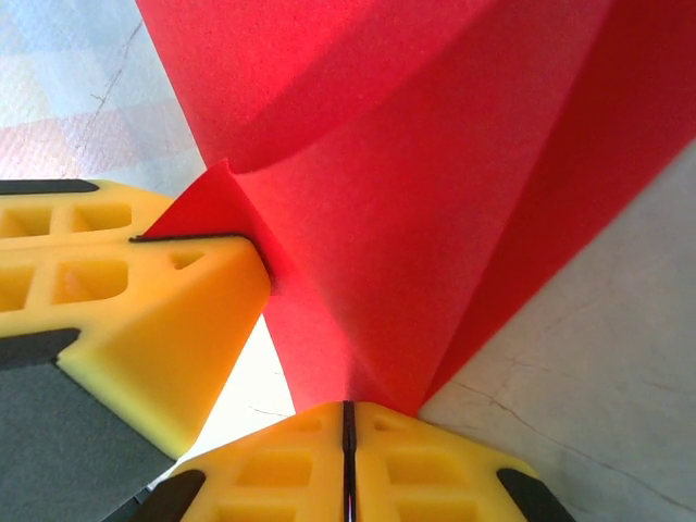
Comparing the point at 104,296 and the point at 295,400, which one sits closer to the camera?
the point at 104,296

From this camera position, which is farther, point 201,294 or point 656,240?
point 201,294

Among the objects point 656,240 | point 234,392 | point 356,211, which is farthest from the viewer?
point 234,392

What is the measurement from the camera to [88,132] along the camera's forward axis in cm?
13.1

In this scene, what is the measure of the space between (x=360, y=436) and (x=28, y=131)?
0.603 feet

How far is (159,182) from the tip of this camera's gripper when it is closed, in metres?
0.08

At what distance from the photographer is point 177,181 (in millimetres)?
106

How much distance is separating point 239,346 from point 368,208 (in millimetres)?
40

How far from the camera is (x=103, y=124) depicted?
0.12 m

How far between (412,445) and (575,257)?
0.04 meters

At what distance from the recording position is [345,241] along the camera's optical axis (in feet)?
0.23

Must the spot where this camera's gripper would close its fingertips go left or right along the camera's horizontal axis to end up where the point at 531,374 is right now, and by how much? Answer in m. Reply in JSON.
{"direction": "right", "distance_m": 0.025}

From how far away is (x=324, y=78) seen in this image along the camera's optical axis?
6.1 centimetres

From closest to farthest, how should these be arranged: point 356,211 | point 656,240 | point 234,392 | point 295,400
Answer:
point 656,240
point 356,211
point 295,400
point 234,392

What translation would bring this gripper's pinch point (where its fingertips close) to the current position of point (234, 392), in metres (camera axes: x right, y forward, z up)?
(-0.037, 0.047, -0.007)

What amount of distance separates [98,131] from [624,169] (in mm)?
134

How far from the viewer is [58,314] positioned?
61 millimetres

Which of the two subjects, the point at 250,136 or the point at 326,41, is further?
the point at 250,136

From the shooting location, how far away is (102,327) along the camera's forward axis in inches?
2.36

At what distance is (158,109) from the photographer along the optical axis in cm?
9.8

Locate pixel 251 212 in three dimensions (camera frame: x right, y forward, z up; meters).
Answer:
(-0.018, 0.086, 0.010)

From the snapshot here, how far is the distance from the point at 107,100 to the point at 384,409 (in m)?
0.11

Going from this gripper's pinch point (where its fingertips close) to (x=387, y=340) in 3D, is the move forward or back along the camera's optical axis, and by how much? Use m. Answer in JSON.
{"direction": "back", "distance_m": 0.017}

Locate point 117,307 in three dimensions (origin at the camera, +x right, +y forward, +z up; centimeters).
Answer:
(-3.4, 6.4, -0.7)

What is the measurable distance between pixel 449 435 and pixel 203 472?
0.04 metres

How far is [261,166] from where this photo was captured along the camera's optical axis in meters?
0.08

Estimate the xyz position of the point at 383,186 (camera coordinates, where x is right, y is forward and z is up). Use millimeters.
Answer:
(6, 61, 11)
